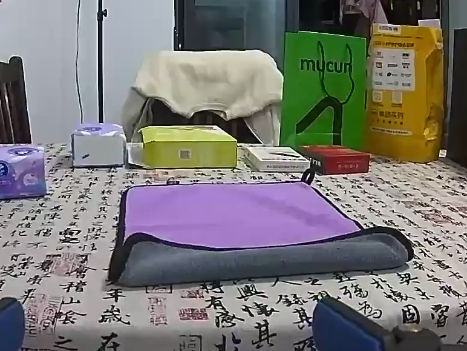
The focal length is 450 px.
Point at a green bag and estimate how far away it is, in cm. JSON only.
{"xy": [324, 96], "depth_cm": 91.5}
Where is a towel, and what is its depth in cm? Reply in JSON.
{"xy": [233, 226], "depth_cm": 51.4}
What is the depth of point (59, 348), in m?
0.321
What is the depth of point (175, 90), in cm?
172.4
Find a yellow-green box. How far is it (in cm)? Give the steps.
Pixel: (188, 147)
Endpoints: (141, 147), (237, 147)
Size in the image = 237 − 141 = 96 px
True size ≈ 17.4 cm
Distance = focal length × true size ÷ size in the image = 450 × 17.4 ÷ 96 = 81.6 cm
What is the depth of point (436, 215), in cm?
56.0
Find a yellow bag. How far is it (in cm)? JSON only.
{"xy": [406, 96], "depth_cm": 89.1}
